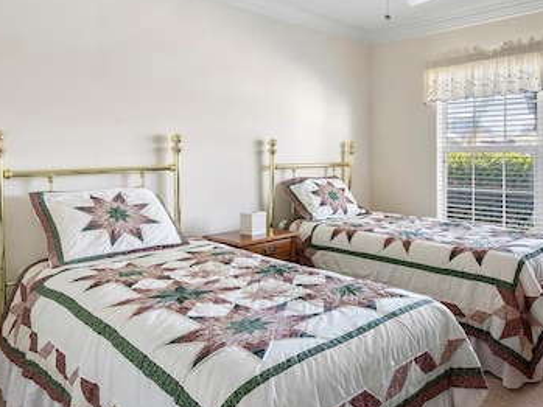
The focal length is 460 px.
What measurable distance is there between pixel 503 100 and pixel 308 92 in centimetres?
172

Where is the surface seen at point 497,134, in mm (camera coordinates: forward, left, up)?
(3712, -1963, 596)

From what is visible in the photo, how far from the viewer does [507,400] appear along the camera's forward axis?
2233 mm

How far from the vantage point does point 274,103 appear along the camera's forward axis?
391cm

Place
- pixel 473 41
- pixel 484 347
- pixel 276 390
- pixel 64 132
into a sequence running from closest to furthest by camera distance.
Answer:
1. pixel 276 390
2. pixel 484 347
3. pixel 64 132
4. pixel 473 41

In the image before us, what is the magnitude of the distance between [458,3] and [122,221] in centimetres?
304

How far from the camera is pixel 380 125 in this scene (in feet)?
15.1

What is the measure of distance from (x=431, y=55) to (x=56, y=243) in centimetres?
334

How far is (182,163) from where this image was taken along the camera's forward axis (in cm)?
343

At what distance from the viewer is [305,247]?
136 inches

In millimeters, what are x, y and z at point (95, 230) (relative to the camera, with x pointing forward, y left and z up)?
(2613, 882, -127)

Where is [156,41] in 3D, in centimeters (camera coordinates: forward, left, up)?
(321, 76, 111)

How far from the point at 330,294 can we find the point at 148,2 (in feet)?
7.78

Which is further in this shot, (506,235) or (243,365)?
(506,235)

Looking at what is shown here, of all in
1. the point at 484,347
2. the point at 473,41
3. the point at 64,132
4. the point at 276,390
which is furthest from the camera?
the point at 473,41

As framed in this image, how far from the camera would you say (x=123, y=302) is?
190 centimetres

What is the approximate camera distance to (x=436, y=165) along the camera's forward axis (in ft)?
13.6

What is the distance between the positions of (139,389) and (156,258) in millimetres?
1112

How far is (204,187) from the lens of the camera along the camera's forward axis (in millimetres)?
3562

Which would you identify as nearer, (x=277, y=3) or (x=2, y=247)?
(x=2, y=247)

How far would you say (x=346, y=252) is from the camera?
315cm

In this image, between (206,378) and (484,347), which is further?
(484,347)

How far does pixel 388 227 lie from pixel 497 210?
1235 millimetres
